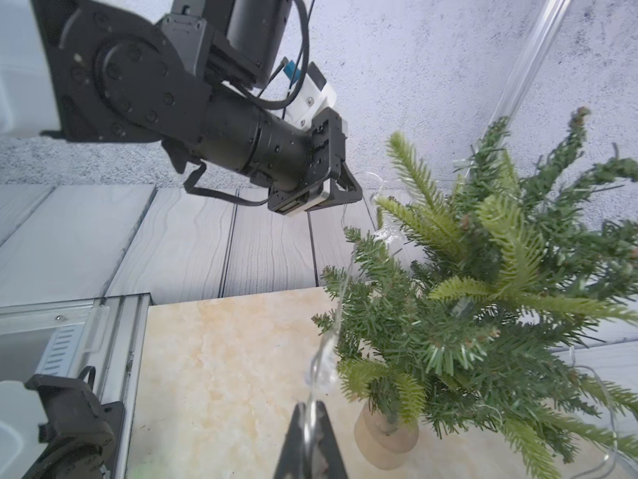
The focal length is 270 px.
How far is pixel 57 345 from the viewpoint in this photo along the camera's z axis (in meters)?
0.380

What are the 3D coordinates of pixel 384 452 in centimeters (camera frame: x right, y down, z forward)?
(8.7, 26.4, 34.4)

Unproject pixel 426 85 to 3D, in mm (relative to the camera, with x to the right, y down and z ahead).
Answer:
(193, -257, 505)

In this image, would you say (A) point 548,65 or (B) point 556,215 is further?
(A) point 548,65

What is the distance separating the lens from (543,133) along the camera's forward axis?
0.558 meters

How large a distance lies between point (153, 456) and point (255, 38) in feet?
1.379

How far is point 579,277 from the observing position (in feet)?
0.547

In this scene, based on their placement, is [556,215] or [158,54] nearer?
[158,54]

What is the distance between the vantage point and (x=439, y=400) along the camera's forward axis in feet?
0.677

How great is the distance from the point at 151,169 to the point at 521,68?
701 mm

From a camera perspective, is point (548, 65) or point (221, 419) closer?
point (221, 419)

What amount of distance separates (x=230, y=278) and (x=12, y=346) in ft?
1.060

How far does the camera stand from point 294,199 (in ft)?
0.858

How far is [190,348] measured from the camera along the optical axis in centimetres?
42.8

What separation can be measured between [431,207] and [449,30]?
1.436 ft

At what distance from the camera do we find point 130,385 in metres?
0.360

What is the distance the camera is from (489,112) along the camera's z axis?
1.939 feet
